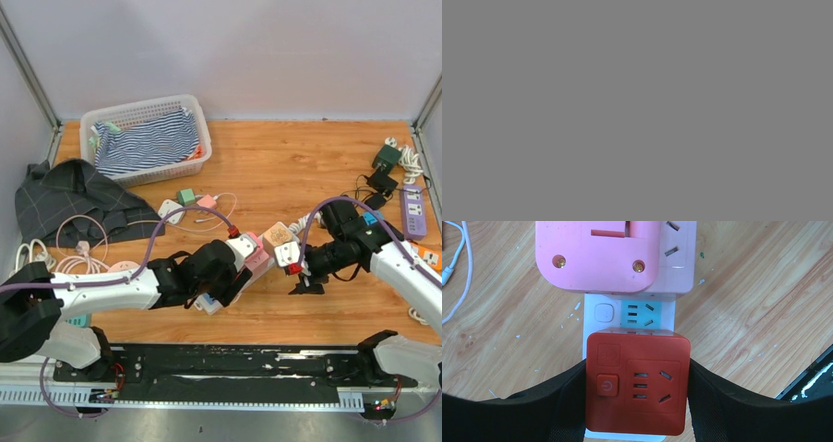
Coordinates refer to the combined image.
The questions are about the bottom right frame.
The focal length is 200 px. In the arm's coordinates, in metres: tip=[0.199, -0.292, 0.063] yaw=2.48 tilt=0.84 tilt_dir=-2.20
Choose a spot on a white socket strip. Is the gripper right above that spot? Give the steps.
White socket strip: at (599, 313)
Spot straight below the gripper: (640, 358)
Gap right in the image: about -0.036 m
Gap up in the image: about 0.034 m
Image right, in the arm's axes = (cos(yaw), sin(yaw)) = (cos(2.48), sin(2.48)) = (-0.789, 0.614)
Image up, in the arm's axes = (-sin(yaw), cos(yaw)) = (-0.614, -0.789)
Move = gap right * image right + gap up * image up = -0.036 * (-0.789, 0.614) + 0.034 * (-0.614, -0.789) = (0.008, -0.049) m
Target = tip + move = (0.199, -0.292) + (0.008, -0.049) = (0.207, -0.341) m
Length of the move = sqrt(0.008^2 + (-0.049)^2) = 0.050 m
Lined up (within 0.02 m)? 0.050 >= 0.02, so no
